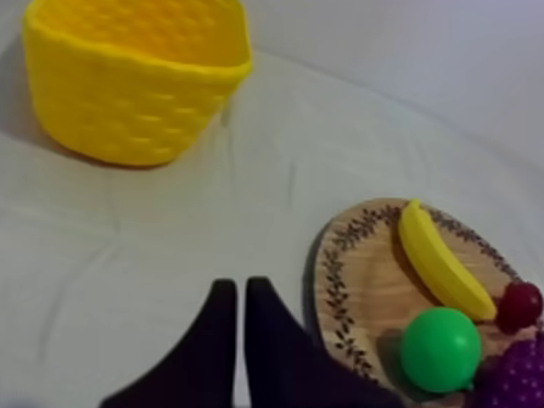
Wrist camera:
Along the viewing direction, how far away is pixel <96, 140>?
368mm
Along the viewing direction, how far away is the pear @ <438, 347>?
326mm
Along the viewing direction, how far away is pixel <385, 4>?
651mm
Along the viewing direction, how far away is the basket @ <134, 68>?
315mm
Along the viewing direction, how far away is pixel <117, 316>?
300mm
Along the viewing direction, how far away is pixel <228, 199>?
435mm
